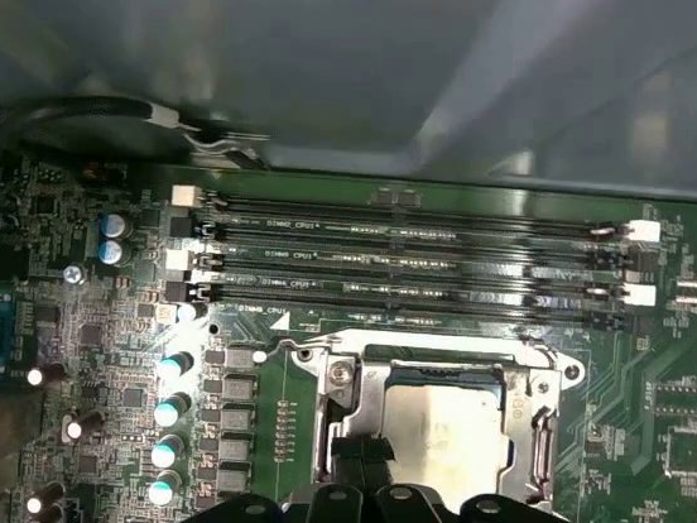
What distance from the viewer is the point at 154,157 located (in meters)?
0.17

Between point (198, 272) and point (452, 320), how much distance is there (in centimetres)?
8.9

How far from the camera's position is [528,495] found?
17.2cm

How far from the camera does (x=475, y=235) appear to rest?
178 mm

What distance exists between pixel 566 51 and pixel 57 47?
94 mm

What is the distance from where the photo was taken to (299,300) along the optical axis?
6.93 inches

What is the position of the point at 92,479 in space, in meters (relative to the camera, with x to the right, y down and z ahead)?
(-0.091, 0.077, 0.172)

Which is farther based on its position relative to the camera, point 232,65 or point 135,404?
point 135,404

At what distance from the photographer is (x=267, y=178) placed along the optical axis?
176mm

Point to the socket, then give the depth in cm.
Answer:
[431, 353], 17.6 cm

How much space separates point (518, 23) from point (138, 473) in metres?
0.18

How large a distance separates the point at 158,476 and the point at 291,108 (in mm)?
131

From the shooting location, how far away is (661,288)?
7.23 inches

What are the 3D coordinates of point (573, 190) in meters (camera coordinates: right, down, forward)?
(0.079, -0.025, 0.178)

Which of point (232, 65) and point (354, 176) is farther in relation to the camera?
point (354, 176)

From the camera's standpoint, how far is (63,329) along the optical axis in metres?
0.17

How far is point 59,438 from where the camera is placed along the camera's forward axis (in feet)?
0.56

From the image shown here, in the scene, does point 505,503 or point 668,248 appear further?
point 668,248
